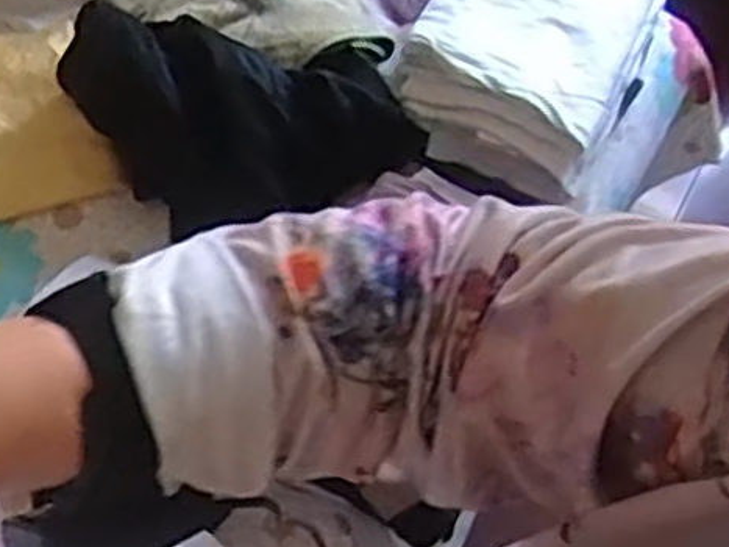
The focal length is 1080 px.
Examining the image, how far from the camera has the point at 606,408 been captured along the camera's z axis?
0.313 meters

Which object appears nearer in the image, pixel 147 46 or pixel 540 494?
pixel 540 494

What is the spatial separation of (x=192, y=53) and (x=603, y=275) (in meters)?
0.779

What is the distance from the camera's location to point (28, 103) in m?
1.132

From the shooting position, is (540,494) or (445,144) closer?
(540,494)

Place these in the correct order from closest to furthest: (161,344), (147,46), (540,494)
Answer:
(161,344) < (540,494) < (147,46)

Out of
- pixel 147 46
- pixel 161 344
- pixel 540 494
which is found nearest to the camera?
pixel 161 344

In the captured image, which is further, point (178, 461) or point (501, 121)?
point (501, 121)

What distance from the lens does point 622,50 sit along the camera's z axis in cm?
124.1

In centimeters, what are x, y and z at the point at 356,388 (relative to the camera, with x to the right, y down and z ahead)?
(-0.3, 3.8, 35.8)

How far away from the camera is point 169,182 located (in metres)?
1.087

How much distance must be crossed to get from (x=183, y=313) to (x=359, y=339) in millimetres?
59

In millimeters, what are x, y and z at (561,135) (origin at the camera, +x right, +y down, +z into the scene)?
(192, -135, 1069)

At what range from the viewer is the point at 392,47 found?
3.843 ft

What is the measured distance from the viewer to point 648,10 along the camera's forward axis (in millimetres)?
1254

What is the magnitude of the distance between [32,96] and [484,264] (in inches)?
34.87

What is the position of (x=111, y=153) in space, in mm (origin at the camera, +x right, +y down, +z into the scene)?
(-263, -124, 1108)

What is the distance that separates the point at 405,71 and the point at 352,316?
77.9 centimetres

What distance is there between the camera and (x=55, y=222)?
109.5cm

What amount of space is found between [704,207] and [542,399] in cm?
203.5

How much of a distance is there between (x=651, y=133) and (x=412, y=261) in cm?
100.7

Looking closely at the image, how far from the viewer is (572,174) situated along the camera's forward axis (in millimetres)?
1115

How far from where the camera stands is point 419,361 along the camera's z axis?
36.2 cm
